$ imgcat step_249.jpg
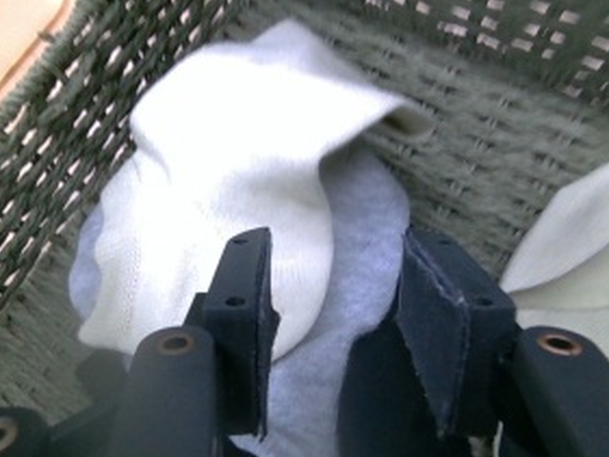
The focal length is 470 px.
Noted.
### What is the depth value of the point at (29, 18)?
0.244 metres from the camera.

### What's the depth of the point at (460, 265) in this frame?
The camera is 0.089 metres from the point at (460, 265).

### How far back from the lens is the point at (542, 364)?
Roughly 0.065 metres from the viewpoint.

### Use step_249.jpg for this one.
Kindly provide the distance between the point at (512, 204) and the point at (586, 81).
About 0.056 metres, straight-line.

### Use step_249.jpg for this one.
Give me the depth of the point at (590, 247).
About 0.150 metres.

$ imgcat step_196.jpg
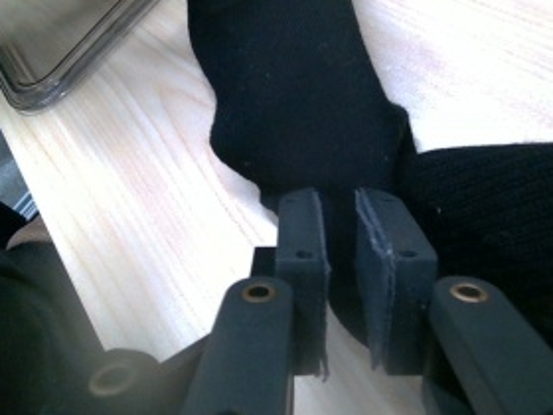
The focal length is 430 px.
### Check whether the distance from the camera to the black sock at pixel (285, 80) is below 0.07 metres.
no

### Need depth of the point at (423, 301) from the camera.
About 0.071 metres from the camera.

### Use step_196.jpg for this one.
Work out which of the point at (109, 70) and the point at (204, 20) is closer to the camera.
The point at (204, 20) is closer.

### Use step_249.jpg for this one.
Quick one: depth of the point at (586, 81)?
0.182 metres.

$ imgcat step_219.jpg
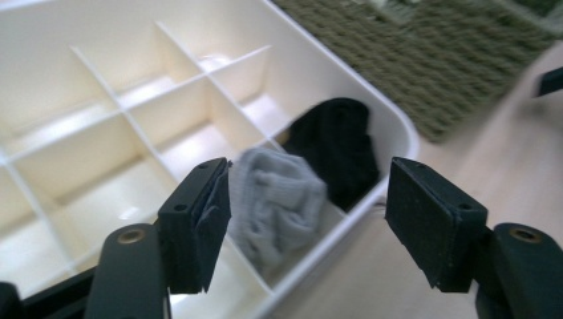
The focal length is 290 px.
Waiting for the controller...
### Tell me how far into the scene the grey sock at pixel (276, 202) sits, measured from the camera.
The grey sock at pixel (276, 202) sits about 0.136 metres away.

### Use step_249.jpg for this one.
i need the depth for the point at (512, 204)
I'd say 0.178 metres.

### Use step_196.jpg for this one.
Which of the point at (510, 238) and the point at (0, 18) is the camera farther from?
The point at (0, 18) is further.

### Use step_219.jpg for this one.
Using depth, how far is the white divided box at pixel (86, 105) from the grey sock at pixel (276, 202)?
Around 0.170 metres.

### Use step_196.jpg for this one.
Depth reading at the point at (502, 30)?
0.120 metres from the camera.

